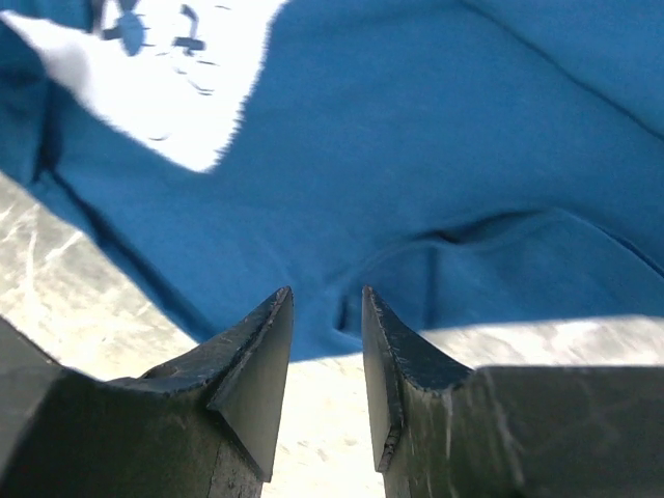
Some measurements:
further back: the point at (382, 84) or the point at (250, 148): point at (250, 148)
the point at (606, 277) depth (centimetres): 19
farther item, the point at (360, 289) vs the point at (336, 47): point at (360, 289)
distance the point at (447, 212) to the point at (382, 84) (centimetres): 7
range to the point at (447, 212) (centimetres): 21
